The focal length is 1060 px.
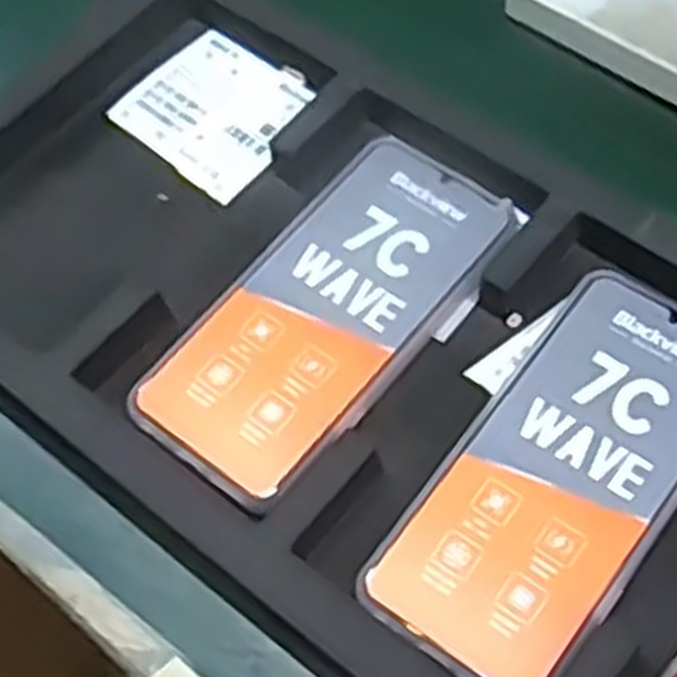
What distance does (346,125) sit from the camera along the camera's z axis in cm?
48.2

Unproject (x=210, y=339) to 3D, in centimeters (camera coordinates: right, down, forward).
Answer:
(-5.1, 0.1, 43.1)

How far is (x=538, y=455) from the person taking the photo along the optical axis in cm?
38.6

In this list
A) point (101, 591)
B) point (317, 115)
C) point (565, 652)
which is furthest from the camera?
point (317, 115)

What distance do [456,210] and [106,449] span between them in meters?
0.17

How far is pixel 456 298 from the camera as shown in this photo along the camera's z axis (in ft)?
1.40

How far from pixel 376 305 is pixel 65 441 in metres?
0.13

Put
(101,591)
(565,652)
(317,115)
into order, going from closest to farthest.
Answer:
1. (565,652)
2. (101,591)
3. (317,115)

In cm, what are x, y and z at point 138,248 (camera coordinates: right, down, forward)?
(-8.6, -3.8, 46.7)

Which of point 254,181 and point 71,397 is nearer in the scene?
point 71,397

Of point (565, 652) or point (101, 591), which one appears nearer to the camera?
point (565, 652)

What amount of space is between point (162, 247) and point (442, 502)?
0.569 feet

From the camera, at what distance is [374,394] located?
414mm

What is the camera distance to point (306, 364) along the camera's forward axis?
1.378 feet

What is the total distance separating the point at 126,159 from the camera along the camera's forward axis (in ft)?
1.64

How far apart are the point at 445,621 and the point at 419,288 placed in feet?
0.45

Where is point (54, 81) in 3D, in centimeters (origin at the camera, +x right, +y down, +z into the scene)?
(-12.9, -11.7, 50.4)

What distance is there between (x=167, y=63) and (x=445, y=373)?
21.7cm

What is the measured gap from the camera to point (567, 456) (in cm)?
38.3

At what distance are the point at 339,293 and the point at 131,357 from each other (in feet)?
0.29

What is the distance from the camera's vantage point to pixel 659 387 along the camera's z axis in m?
0.39

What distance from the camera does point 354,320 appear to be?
42.7cm

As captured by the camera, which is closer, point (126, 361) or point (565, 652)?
point (565, 652)
